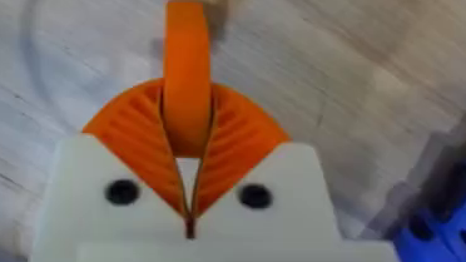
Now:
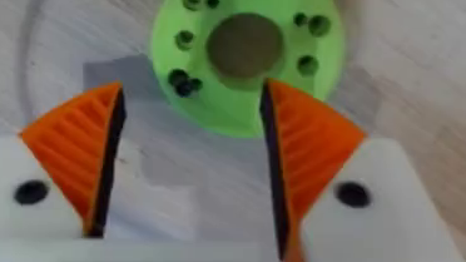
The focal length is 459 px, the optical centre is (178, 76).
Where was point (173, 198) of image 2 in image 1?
[55, 13]
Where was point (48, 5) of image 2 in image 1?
out of view
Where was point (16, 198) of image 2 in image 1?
on the gripper
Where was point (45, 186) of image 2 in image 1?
on the gripper
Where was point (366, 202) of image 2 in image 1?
on the gripper
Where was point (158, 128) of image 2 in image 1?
out of view
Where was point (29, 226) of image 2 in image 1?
on the gripper
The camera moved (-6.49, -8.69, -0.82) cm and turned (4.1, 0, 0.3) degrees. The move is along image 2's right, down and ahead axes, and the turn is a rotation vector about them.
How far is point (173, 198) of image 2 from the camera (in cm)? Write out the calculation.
In image 1: (55, 13)
Lens distortion: small
Corrected for the turn = (55, 13) rotated by (-4.1, 0, -0.3) degrees = (56, 47)
Disparity in y = 47 − 198 = -151 px
Pixels from centre = 47 − 76 = -29 px
Depth = (focal length × move down − pixels from centre × move ahead) / disparity = (459 × (-8.69) − (-29) × (-0.82)) / (-151) = (-3988.71 − 23.78) / (-151) = -4012.49 / (-151) = 26.6 cm
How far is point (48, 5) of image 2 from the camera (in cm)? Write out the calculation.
In image 1: out of view, so can't triangulate
Depth by eye ≈ 23.2 cm
